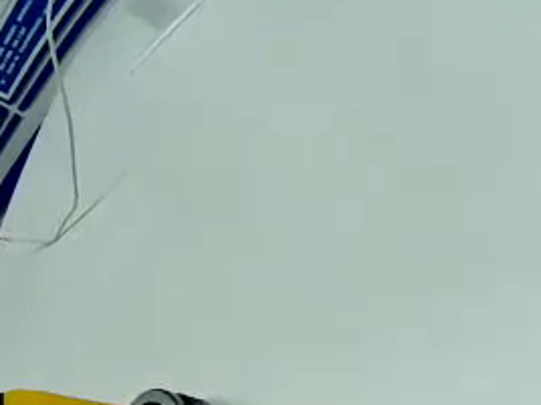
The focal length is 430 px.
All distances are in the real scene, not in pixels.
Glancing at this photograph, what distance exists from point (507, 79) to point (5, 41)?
2.66m

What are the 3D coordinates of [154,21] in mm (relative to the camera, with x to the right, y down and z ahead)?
(-113, -194, 410)

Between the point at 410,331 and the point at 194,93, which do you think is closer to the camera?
the point at 410,331

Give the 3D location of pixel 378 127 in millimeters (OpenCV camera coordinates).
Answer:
(40, -28, 154)

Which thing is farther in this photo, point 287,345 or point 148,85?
point 148,85

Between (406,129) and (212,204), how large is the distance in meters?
0.10

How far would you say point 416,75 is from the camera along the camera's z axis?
151mm

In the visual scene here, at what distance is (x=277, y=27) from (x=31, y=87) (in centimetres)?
263.5

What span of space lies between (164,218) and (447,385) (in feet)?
0.59

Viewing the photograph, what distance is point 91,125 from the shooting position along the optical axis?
48.0 centimetres

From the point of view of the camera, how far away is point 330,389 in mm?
114

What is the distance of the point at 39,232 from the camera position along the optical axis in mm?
432

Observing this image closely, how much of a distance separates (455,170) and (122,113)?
1.173 ft

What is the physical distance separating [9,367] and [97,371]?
194 mm

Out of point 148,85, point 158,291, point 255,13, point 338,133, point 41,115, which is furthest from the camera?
point 41,115

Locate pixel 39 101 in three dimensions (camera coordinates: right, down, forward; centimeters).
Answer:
(-146.0, -69.5, 243.1)

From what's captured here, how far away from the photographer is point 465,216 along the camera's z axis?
0.11 meters

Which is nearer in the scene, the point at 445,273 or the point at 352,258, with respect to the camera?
the point at 445,273

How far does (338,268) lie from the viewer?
13.6cm

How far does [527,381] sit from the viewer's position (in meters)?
0.08

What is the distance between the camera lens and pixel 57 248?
1.168ft

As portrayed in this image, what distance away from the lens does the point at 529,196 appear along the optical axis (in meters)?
0.10

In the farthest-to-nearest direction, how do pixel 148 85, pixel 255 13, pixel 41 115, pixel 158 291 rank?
pixel 41 115 > pixel 148 85 > pixel 255 13 > pixel 158 291
